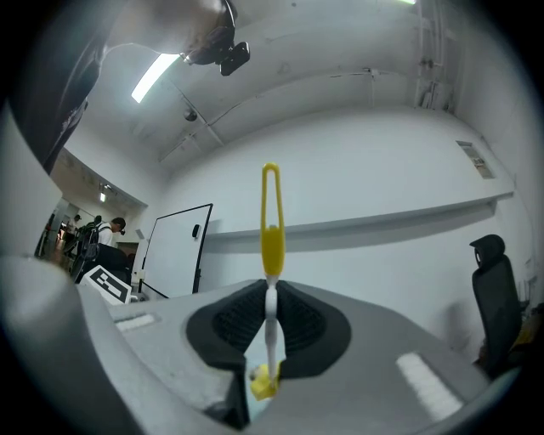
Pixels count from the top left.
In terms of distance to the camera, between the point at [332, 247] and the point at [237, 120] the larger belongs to the point at [237, 120].
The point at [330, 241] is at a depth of 90.3cm.
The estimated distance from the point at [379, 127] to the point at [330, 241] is 138.1cm.
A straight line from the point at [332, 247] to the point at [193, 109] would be 246.6cm long.
